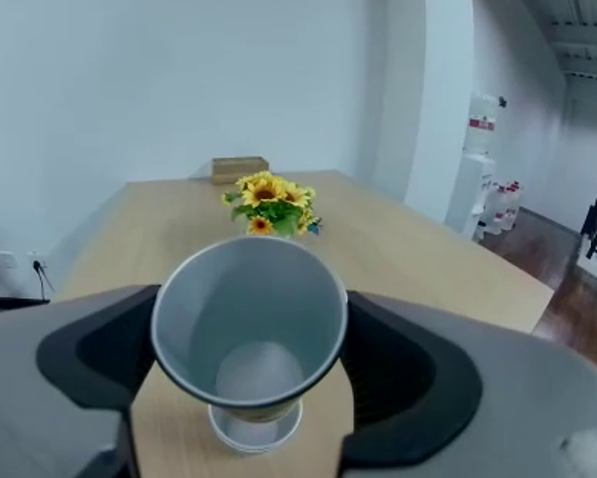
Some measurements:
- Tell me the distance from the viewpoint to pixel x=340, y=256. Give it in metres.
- Somewhere near 0.539 metres.
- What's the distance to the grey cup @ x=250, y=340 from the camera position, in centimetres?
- About 12.1 centimetres from the camera.
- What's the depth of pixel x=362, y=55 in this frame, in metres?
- Looks like 0.934 metres.
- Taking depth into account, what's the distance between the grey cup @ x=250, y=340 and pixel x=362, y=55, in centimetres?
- Around 129.9 centimetres, point to point.
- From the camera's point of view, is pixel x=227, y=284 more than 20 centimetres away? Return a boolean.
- false
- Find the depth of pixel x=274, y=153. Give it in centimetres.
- Roughly 100.3 centimetres from the viewpoint.
